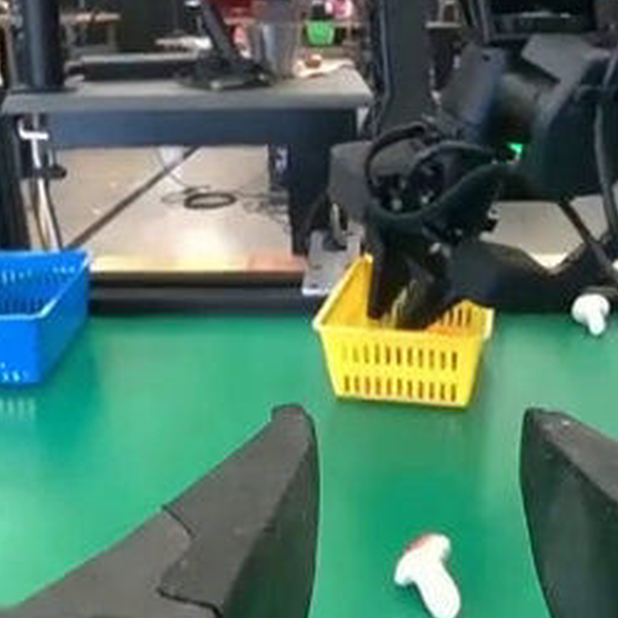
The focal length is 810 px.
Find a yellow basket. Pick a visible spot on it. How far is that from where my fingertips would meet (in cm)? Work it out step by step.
Where the fingertips would meet: pixel (424, 441), depth: about 11.0 cm
Yellow basket: pixel (388, 366), depth: about 52.7 cm
Ahead = object depth - fingertip depth = 52.7 - 11.0 = 41.7 cm
Right of the fingertips: about 1.5 cm
Down from the fingertips: about 2.4 cm
Distance = sqrt(ahead^2 + right^2 + down^2) = sqrt(41.7^2 + 1.5^2 + 2.4^2) = 41.8 cm
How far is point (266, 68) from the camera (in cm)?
112.9
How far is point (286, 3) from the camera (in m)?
1.123
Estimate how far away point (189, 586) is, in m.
0.061
